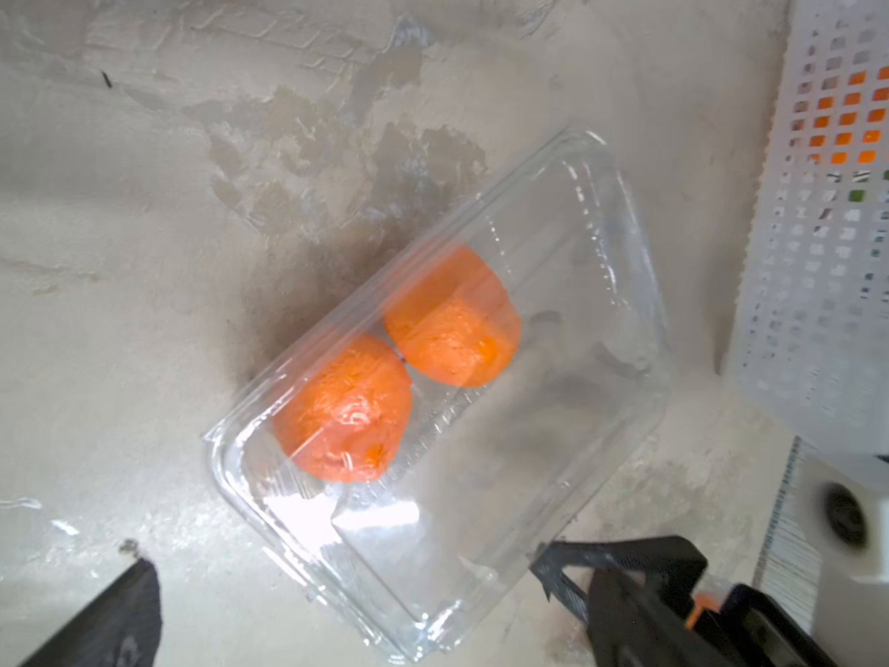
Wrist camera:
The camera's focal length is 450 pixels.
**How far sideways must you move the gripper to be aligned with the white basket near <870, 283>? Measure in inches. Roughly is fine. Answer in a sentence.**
The lateral move that lines the hand up with the white basket near <870, 283> is 12 inches right.

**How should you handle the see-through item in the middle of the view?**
Grip it lightly, since thin plastic can bend.

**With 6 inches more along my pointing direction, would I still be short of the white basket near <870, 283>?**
Yes.

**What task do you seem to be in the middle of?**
It looks like orange fruit is being moved between the white basket and the clear container.

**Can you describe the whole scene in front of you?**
A clear plastic container holding two round orange objects that look like fruit sits on a worn, pale surface. A white perforated basket with more orange visible through its holes is at the right edge. Black gripper parts and a white object with a dark round spot are near the bottom.

